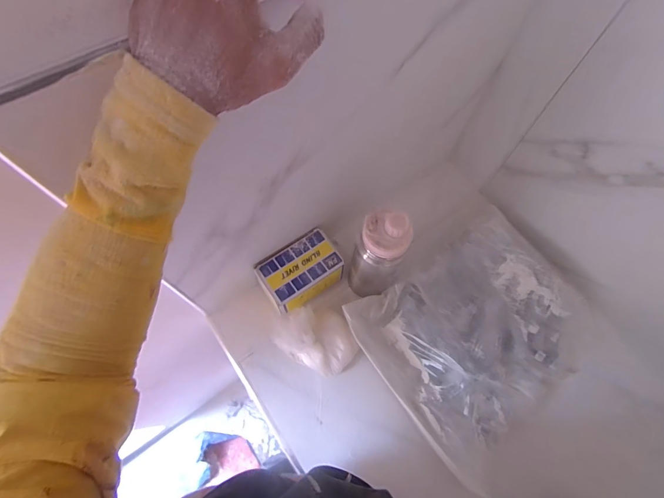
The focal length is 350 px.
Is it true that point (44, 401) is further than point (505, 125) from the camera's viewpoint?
No

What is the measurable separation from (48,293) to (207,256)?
0.253 meters

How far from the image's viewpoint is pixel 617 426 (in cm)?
61.5

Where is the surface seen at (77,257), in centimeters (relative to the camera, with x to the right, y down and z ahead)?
(-16.8, 0.6, 23.2)

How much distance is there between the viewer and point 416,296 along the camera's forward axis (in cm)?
61.5

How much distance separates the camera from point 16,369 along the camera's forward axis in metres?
0.241

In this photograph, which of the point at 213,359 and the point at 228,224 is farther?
the point at 213,359

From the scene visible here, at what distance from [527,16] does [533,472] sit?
2.571 feet

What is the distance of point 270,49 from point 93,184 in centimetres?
13.8

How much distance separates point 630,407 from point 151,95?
82.7cm

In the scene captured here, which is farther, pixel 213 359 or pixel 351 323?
pixel 213 359

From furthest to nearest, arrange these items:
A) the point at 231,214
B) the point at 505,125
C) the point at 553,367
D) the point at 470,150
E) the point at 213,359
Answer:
the point at 213,359 > the point at 470,150 > the point at 505,125 > the point at 553,367 > the point at 231,214

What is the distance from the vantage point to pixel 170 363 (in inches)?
47.04

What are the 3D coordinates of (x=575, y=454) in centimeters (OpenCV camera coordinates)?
(44.3, 37.4, 64.2)

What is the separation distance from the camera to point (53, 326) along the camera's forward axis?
0.239 m

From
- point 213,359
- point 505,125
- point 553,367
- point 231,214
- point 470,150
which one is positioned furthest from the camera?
point 213,359

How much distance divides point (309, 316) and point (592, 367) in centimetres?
53.2

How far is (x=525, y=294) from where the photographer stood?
63.7 centimetres

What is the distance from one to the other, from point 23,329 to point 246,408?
1355 mm

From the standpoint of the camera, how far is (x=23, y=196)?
0.375m

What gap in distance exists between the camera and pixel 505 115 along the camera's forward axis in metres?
0.633

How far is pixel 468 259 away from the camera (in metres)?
0.674

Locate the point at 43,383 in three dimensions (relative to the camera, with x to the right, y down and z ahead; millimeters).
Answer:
(-200, 93, 244)
